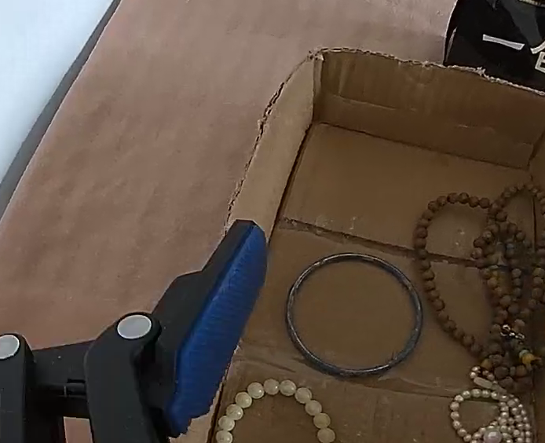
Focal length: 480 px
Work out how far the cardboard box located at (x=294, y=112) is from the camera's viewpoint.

27.5 cm.

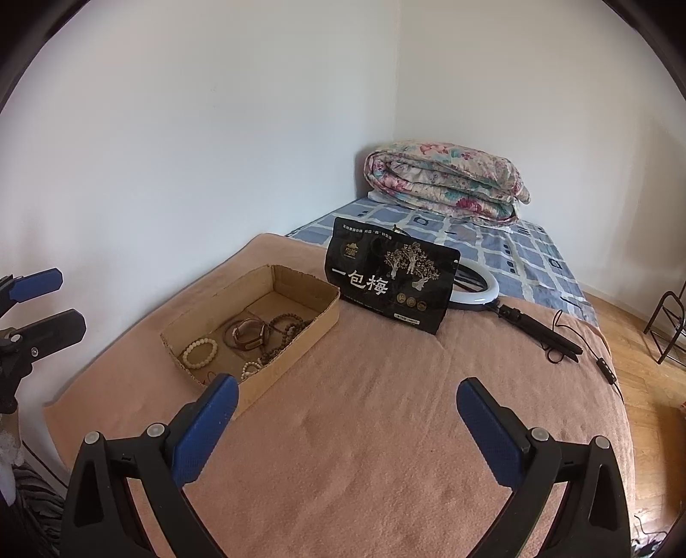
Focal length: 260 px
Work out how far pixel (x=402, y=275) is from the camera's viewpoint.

44.0 cm.

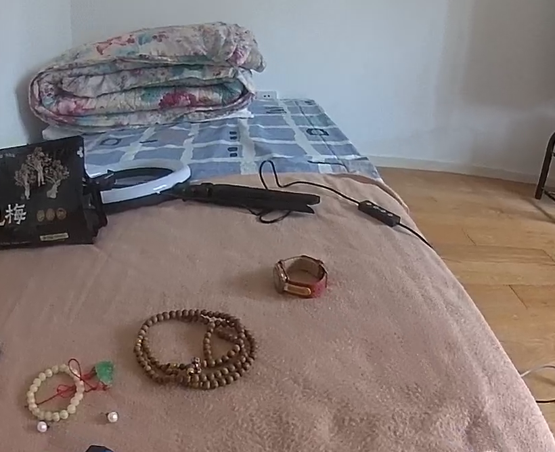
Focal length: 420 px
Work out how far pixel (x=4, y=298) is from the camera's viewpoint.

43.3 cm.

